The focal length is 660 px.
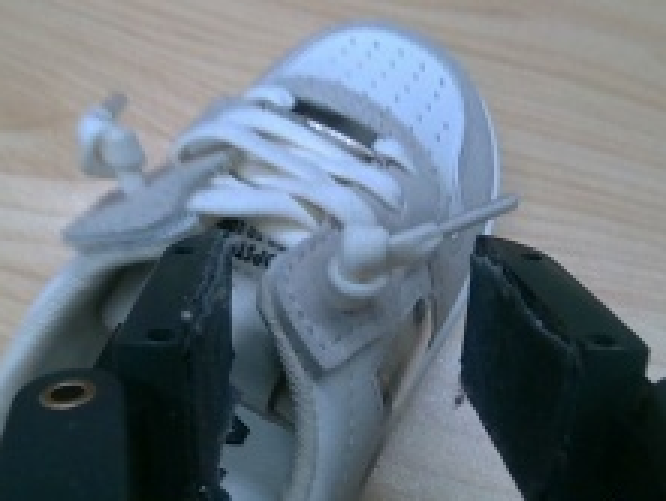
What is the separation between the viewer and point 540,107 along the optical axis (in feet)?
0.67

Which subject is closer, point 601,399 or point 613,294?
point 601,399

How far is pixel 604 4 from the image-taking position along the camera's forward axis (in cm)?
22.7

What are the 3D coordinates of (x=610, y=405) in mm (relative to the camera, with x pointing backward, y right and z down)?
(-72, 30, 17)

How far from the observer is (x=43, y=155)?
185mm

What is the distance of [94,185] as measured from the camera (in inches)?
7.12

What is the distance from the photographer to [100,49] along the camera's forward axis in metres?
0.21

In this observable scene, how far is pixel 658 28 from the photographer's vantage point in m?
0.22

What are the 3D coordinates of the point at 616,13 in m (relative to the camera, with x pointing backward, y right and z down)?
(-0.225, 0.094, -0.079)

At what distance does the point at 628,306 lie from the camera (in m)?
0.17

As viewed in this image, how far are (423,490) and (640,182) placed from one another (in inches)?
4.28

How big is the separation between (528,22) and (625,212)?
0.07 m

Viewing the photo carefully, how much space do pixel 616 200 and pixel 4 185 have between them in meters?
0.17

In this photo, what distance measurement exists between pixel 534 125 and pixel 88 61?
13.8 centimetres

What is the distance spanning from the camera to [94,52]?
0.20m

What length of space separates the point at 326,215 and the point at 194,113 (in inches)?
4.03

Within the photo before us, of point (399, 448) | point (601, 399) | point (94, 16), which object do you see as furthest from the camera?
point (94, 16)

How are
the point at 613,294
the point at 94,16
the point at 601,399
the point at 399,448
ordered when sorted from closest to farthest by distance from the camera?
the point at 601,399 < the point at 399,448 < the point at 613,294 < the point at 94,16

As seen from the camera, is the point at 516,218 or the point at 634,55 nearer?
the point at 516,218

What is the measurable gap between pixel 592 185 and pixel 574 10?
2.81 inches

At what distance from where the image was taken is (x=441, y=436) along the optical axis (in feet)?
0.50

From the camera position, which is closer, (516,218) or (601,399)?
(601,399)

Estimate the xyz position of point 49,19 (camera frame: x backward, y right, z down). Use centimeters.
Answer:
(-21.1, -9.3, -7.6)
